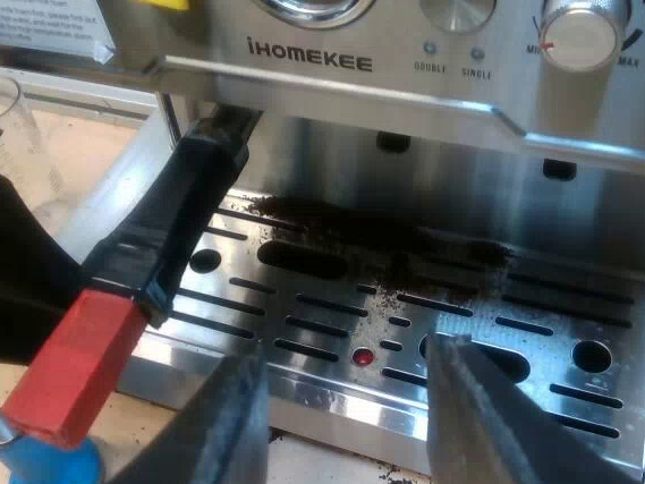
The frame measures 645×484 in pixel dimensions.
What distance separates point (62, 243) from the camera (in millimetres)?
446

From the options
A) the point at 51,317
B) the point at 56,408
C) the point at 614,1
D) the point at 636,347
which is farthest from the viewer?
the point at 636,347

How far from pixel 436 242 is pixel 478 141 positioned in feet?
0.658

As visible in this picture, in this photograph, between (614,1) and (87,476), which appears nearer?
(614,1)

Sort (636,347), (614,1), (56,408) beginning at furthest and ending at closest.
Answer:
(636,347) → (56,408) → (614,1)

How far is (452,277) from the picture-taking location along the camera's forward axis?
390mm

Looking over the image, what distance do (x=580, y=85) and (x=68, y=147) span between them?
489mm

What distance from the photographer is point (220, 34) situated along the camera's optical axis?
214mm

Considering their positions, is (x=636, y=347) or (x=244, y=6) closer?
(x=244, y=6)

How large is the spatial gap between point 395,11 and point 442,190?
0.208m

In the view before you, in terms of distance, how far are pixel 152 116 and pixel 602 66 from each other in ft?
1.328

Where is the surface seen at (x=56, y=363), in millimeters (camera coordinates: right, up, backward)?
(-80, -37, -211)

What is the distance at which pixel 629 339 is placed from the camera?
354 mm

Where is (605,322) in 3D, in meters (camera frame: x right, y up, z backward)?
(0.148, -0.042, -0.362)

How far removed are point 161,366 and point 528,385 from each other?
0.193 metres

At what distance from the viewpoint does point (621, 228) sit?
362mm

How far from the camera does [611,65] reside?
17.5 cm

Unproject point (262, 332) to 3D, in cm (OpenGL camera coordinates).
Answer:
(-3.3, -5.0, -37.7)

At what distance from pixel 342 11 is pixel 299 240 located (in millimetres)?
234

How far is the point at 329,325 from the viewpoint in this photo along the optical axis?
0.376 m

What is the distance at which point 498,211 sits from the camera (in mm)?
384

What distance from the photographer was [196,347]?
1.235 ft

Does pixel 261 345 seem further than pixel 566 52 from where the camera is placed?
Yes
